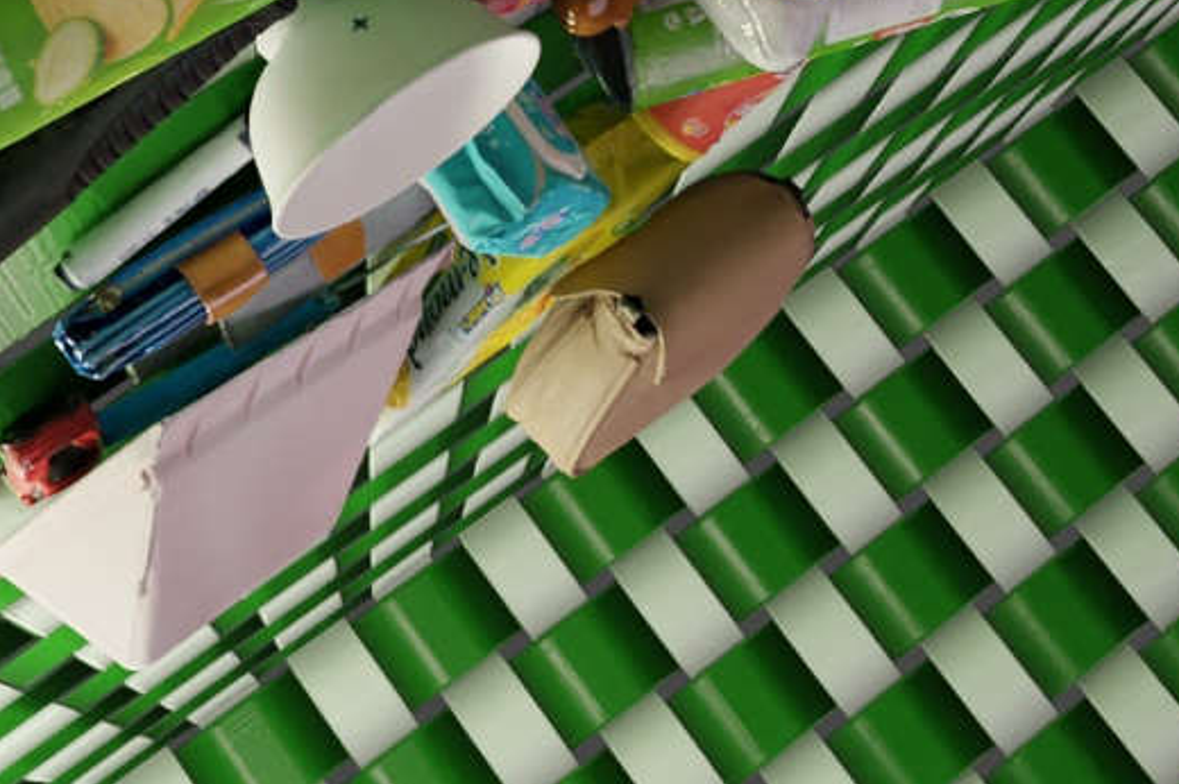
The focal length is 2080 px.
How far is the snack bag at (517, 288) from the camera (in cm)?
120.2
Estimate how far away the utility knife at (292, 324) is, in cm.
106.3
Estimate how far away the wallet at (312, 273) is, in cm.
99.4
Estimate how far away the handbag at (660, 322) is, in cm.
119.2
